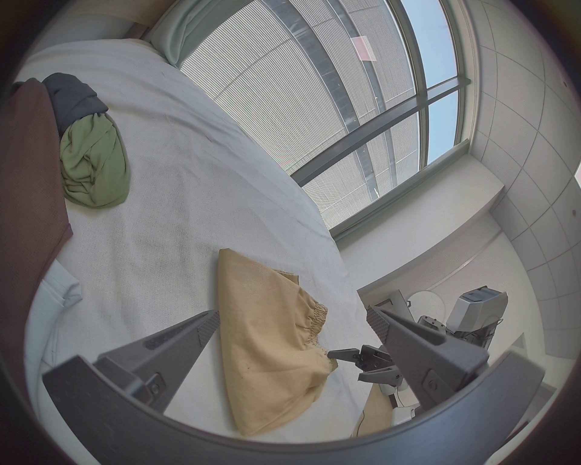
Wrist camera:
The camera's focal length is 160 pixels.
Weighing the spot at x=227, y=153 against the spot at x=267, y=94 for camera distance, the nearer is the spot at x=227, y=153.
Weighing the spot at x=346, y=229 against the spot at x=268, y=225 for camera distance, the nearer is the spot at x=268, y=225.
Weighing the spot at x=207, y=320 against the spot at x=313, y=373 for camera distance, the nearer is the spot at x=207, y=320.
The spot at x=381, y=151 lies at roughly 142.4 centimetres from the camera.
